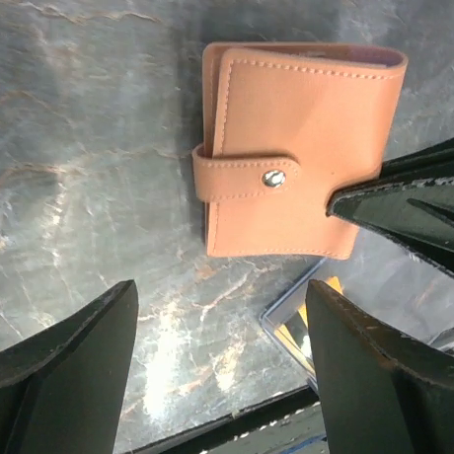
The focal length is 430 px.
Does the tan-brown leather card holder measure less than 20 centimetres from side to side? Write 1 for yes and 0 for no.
1

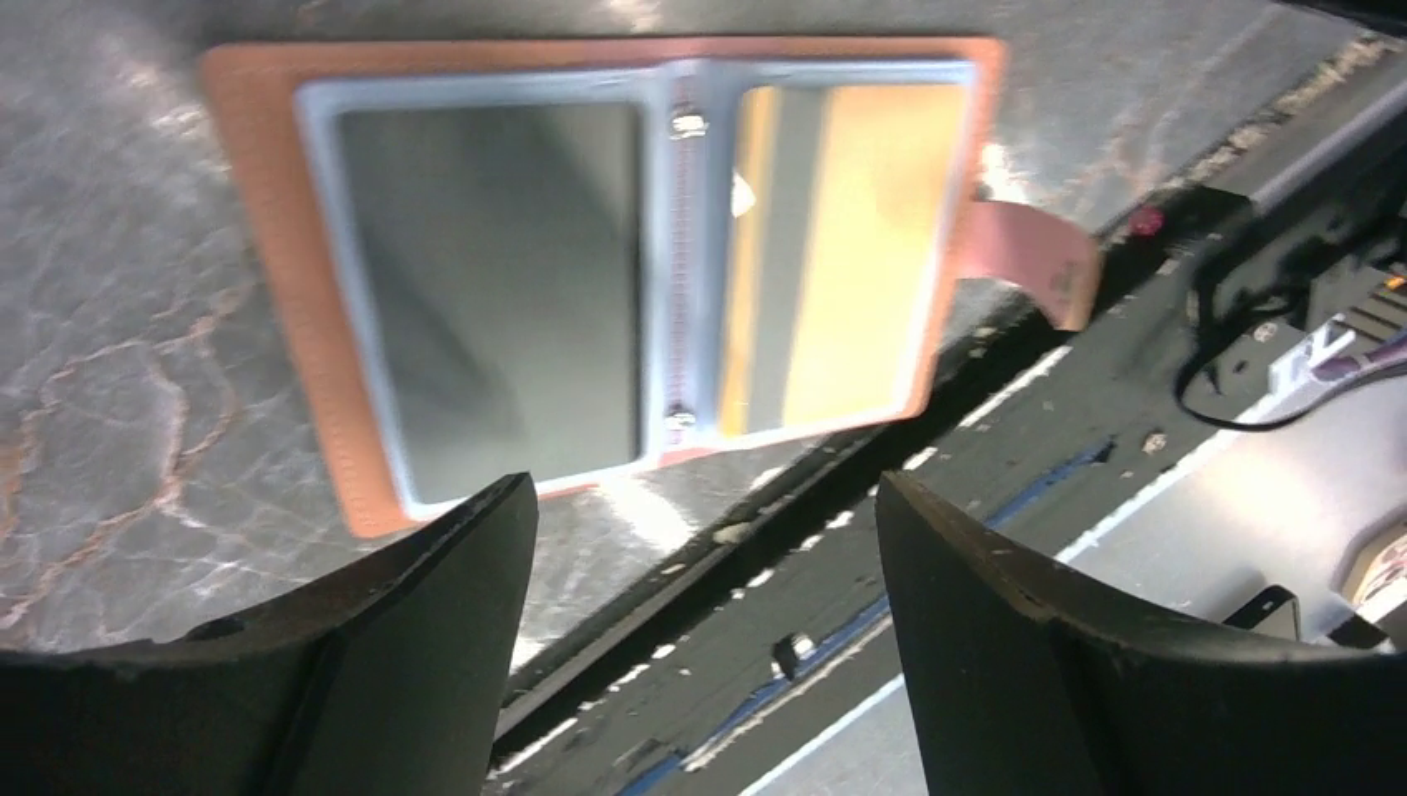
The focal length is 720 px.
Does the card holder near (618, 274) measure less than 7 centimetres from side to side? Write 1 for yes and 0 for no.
0

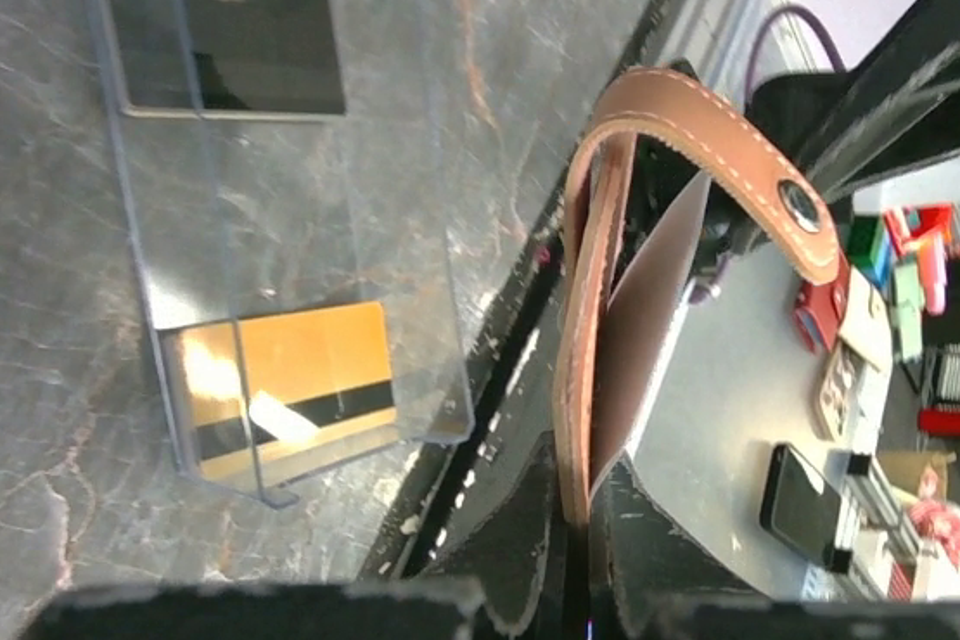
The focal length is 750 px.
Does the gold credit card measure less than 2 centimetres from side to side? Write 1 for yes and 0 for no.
0

